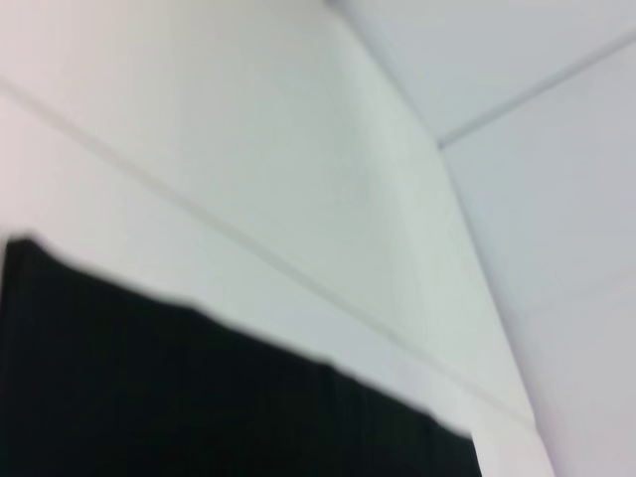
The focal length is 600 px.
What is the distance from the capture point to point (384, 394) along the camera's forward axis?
0.505m

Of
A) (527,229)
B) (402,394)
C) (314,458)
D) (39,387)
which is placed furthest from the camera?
(527,229)

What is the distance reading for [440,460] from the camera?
545mm

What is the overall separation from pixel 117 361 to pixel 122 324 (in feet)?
0.065

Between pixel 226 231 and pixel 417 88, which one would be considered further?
pixel 417 88

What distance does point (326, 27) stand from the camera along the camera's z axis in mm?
821

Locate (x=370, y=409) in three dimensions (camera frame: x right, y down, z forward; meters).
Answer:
(0.046, 0.130, 0.471)

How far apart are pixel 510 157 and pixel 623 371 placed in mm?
403

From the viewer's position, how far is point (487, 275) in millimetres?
1039

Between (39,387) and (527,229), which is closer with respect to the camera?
(39,387)

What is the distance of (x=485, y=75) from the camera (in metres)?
1.073

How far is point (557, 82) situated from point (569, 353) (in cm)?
47.0

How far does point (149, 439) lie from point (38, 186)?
0.127 m

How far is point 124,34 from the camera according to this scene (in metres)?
0.397

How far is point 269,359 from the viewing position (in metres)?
0.383

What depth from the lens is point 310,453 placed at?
1.246ft

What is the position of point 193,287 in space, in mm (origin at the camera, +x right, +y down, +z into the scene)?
(-68, 26, 348)

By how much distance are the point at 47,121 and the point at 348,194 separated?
371 mm

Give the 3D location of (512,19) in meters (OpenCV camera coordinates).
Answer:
(0.325, -0.361, 0.989)

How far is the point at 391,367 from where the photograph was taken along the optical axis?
1.776 ft

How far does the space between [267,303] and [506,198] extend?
2.493ft

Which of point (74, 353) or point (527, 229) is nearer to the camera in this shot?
point (74, 353)

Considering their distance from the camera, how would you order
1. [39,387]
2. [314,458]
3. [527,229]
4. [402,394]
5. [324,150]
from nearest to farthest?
[39,387], [314,458], [402,394], [324,150], [527,229]
